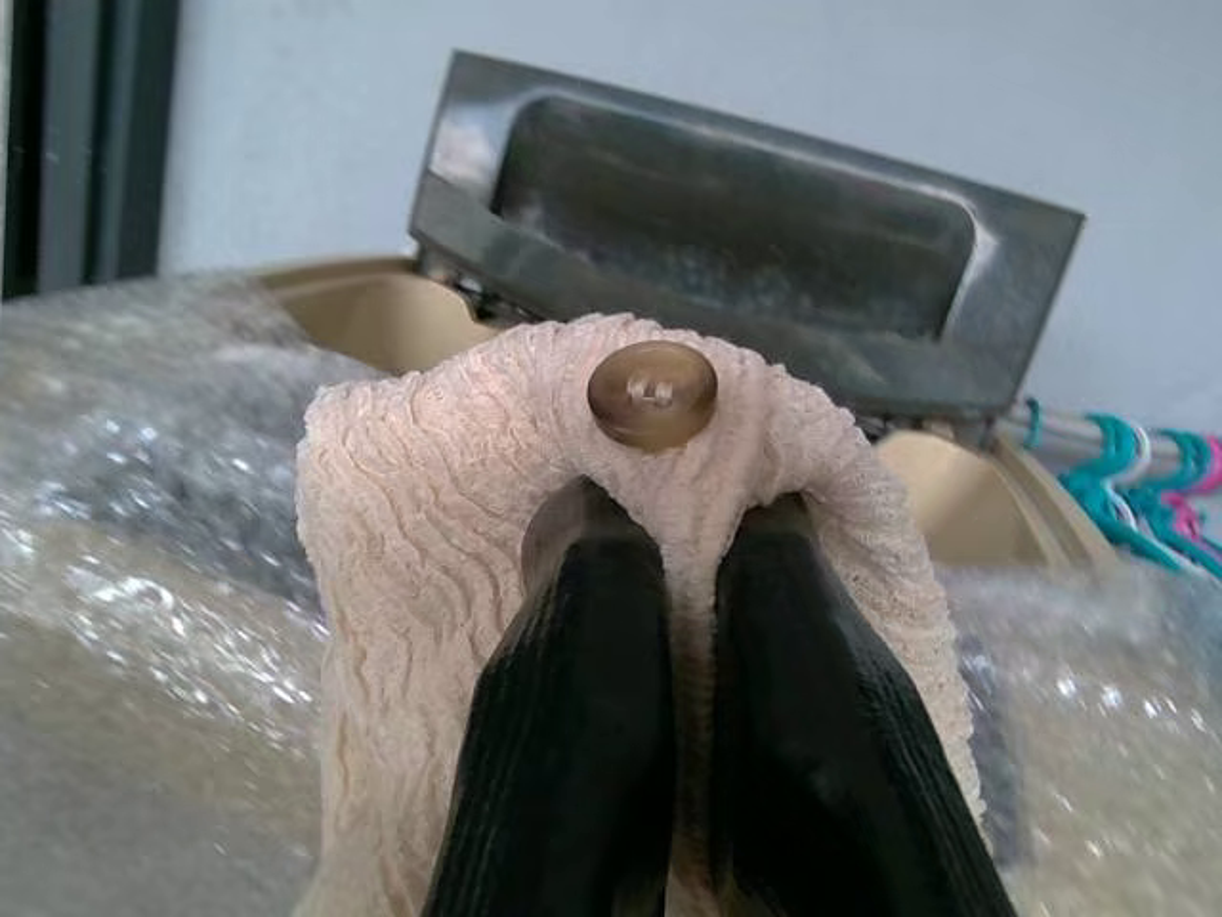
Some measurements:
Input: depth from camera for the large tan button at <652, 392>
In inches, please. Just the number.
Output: 3.3
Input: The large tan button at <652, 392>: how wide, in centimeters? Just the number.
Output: 1.4
